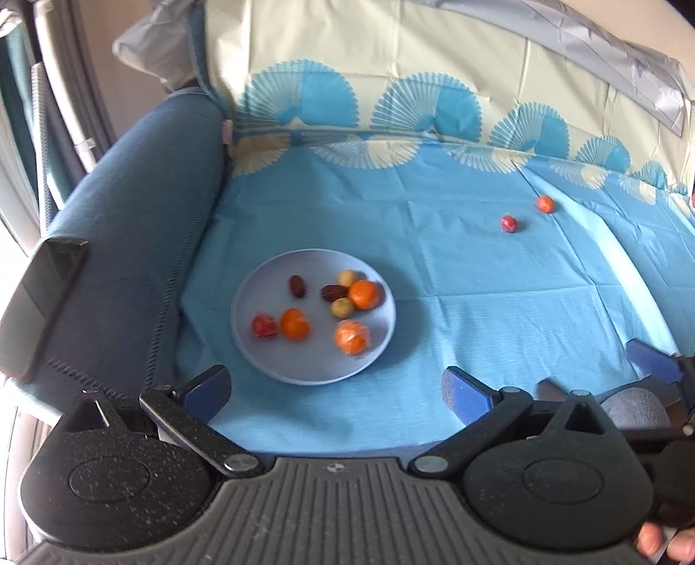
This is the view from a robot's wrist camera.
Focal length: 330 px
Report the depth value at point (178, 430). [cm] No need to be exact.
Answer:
7 centimetres
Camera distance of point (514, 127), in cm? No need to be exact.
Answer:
64 centimetres
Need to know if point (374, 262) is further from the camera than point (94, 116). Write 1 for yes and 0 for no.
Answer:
0
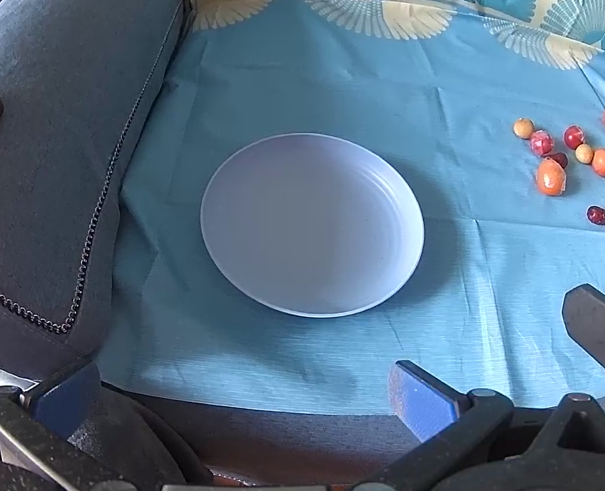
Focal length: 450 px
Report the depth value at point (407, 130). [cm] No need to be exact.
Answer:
50 centimetres
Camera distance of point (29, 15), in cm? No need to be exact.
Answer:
32 centimetres
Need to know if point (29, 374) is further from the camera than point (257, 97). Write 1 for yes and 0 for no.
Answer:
0
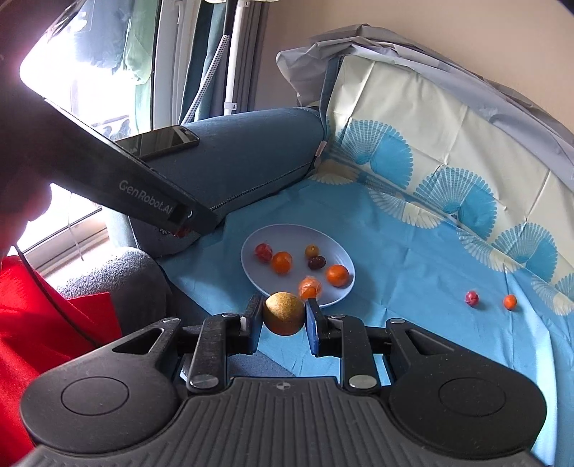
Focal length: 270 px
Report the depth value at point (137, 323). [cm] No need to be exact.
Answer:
31 centimetres
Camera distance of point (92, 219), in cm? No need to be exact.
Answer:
97 centimetres
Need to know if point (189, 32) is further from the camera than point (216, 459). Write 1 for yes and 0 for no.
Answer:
1
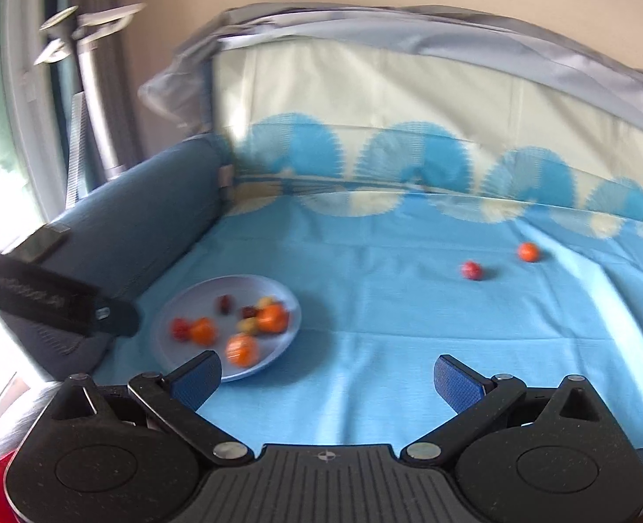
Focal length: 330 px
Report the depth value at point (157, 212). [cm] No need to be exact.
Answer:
55 centimetres
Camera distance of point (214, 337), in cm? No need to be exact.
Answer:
40 centimetres
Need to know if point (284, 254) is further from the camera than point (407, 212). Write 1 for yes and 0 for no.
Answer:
0
